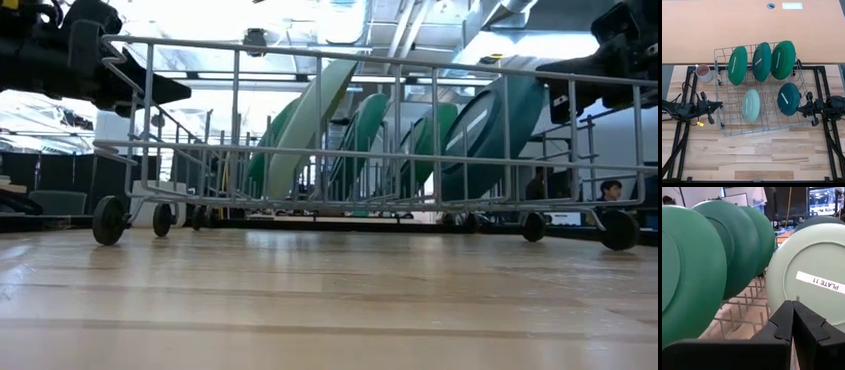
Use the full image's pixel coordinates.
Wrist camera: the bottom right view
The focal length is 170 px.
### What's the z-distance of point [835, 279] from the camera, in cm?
I'd estimate 20.3 centimeters.

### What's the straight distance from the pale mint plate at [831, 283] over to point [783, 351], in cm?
Best guess: 19.6 centimeters.

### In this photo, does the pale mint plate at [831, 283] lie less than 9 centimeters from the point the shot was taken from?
no

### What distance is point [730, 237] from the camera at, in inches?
Roughly 14.0 inches from the viewpoint.

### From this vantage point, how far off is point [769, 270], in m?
Roughly 0.253 meters from the viewpoint.

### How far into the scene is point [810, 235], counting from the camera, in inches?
It's roughly 8.7 inches from the lens.

